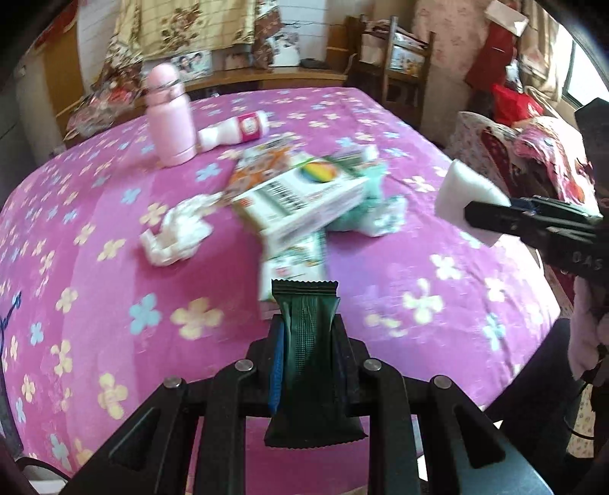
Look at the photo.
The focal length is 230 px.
Ranking the spot at (230, 408) and the spot at (449, 284) by distance from the camera, which comes out farther?
=> the spot at (449, 284)
Is the spot at (471, 98) set back farther from the camera than the spot at (327, 240)? Answer yes or no.
=> yes
Find the depth of the spot at (434, 123). Report lengths in millimetres.
=> 1327 mm
Say the depth of the spot at (455, 252). Report lengths in millimetres.
=> 245 mm
From this vantage point, how far off is the spot at (445, 328) (millimetres)?
=> 188 mm
